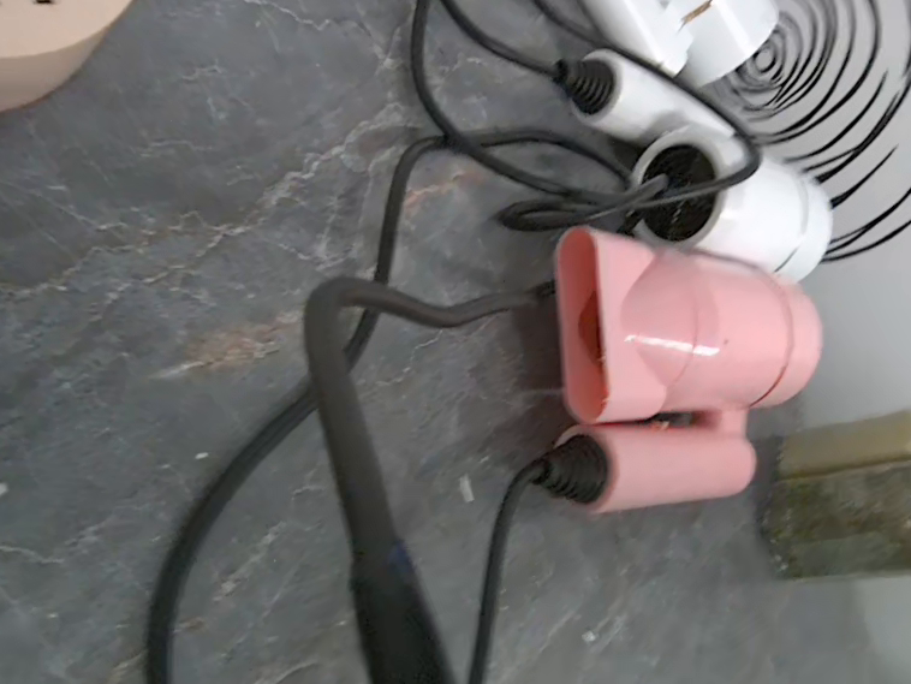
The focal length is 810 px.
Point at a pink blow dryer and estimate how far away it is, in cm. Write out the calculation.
Pixel: (686, 333)
Edges: (685, 253), (698, 499)
Apparent size = √((698 - 685)² + (499 - 253)²) = 246 px
Actual size ≈ 10.4 cm
Depth = focal length × actual size / apparent size = 810 × 10.4 / 246 = 34.2 cm
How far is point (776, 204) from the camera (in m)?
0.407
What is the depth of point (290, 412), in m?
0.230
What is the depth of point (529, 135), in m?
0.356
